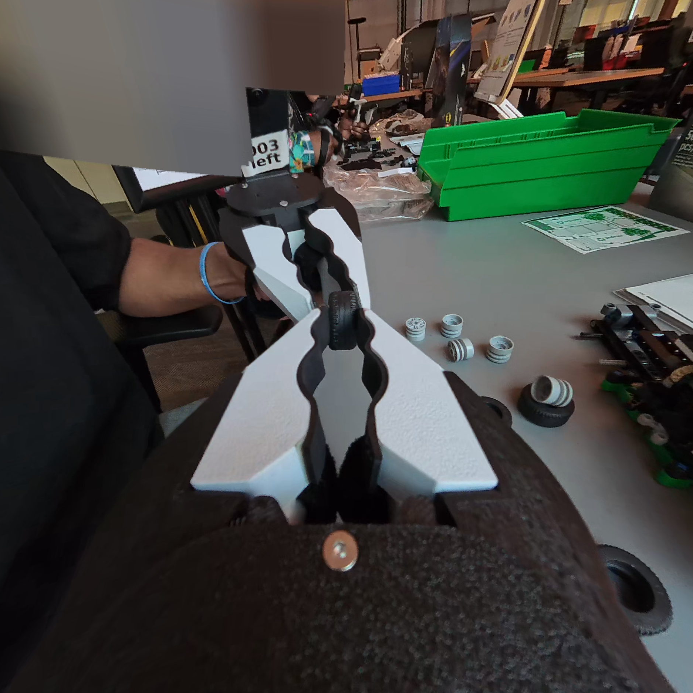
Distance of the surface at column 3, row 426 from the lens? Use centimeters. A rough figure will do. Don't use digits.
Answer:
Twenty centimetres.
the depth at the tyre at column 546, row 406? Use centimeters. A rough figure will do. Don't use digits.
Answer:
Nineteen centimetres.
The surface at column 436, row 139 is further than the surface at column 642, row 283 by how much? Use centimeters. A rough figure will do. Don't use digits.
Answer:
Twenty-six centimetres.
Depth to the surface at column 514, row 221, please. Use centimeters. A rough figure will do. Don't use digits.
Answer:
Forty-five centimetres.
